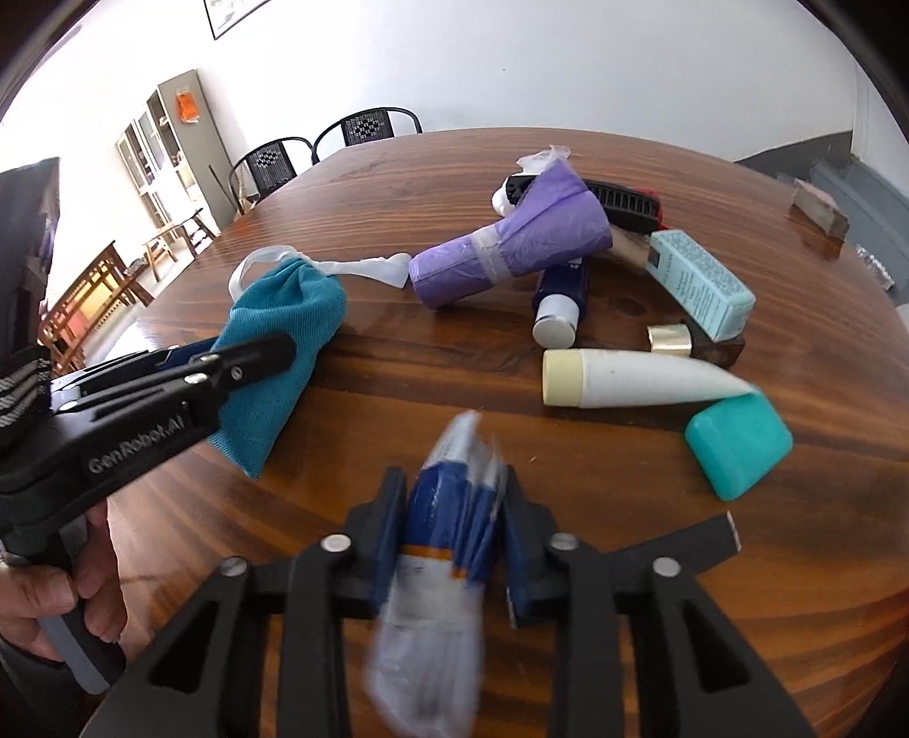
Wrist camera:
What's the camera depth reading for the white cap at column 557, row 316? (in cm) Round it. Answer: 14
What length does the cream cap at column 563, row 365 have? (in cm) Round it. Answer: 2
The pale blue box at column 705, row 288 is how far from the camera? (in cm) Round it. Answer: 11
